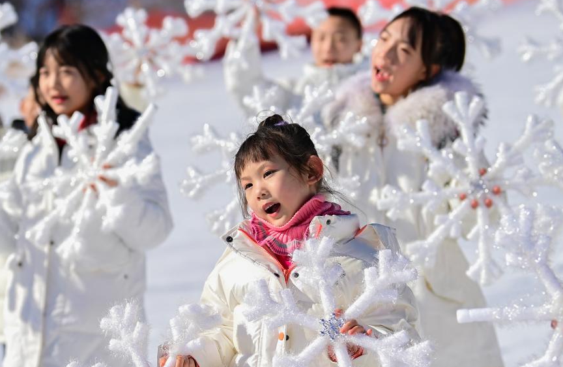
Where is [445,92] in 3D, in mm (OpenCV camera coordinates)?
(522, -289, 6787)

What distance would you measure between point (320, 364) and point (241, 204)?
2.90ft

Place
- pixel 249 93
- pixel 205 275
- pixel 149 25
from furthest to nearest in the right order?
pixel 149 25 > pixel 205 275 > pixel 249 93

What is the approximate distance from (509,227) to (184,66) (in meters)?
5.99

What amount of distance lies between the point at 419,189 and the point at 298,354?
93.7 inches

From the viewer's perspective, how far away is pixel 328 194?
506 centimetres

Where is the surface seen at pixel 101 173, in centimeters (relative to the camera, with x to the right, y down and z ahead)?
(-54, -3, 641)

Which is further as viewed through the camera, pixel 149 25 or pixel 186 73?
pixel 149 25

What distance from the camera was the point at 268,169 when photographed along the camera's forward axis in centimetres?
477

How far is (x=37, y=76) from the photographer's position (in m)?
7.46

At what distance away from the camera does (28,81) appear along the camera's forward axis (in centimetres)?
1011

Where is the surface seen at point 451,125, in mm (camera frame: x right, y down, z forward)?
(532, -183, 6676)

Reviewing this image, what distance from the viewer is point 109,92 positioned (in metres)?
6.61

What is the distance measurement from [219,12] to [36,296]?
6.92ft

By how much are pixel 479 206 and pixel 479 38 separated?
2280mm

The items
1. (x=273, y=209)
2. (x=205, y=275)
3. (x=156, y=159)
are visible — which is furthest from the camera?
(x=205, y=275)

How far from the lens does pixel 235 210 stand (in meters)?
6.92

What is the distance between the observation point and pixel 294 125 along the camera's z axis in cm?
499

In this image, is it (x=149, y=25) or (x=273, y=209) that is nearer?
(x=273, y=209)

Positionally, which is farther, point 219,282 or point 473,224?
point 473,224

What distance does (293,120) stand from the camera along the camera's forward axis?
683 cm

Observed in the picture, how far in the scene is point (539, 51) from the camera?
8870 millimetres

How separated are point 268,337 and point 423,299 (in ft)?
6.92
